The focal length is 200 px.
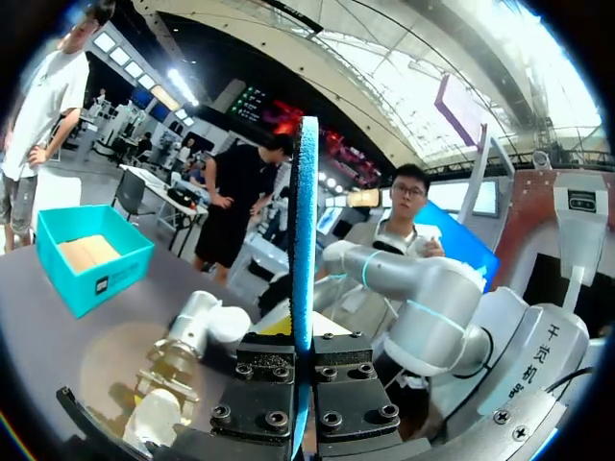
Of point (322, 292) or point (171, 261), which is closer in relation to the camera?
point (322, 292)

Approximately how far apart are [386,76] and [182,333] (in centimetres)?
575.5

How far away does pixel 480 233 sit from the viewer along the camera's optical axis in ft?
6.37

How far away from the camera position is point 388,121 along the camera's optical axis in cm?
484.8

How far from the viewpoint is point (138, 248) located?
0.55 meters

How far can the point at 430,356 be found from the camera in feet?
0.72

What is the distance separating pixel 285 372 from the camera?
0.217 feet

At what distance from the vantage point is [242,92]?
5.18 m

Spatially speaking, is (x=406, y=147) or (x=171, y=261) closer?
(x=171, y=261)

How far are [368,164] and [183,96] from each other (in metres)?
6.35

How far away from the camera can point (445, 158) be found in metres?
4.07

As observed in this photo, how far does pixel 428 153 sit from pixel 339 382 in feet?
20.33

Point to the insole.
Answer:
(306, 239)

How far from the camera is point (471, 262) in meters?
1.09

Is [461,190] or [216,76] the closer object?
[461,190]

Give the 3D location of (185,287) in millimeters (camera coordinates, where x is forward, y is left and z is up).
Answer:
(700, 484, -212)

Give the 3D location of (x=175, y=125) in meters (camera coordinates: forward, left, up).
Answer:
(4.803, 4.160, 3.501)

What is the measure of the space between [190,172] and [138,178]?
1901 mm
